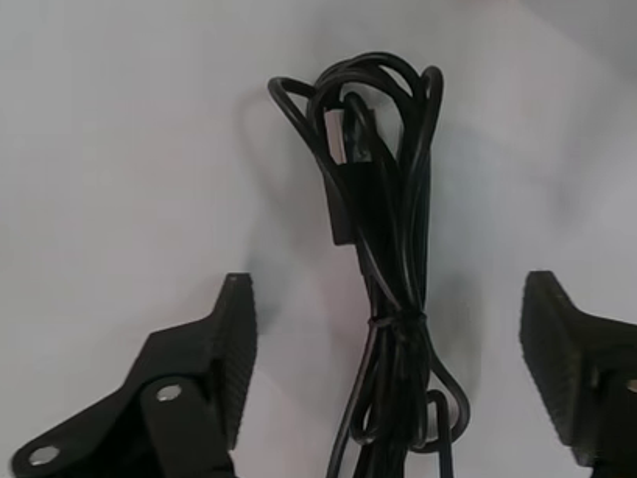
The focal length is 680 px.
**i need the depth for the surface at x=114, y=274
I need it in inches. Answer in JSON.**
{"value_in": 6.9}

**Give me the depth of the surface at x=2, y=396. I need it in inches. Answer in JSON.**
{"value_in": 6.8}

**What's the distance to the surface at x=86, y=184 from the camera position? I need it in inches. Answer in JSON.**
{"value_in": 6.8}

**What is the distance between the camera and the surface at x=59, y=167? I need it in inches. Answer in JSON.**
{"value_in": 6.7}

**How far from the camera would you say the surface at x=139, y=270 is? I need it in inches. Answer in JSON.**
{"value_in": 6.9}

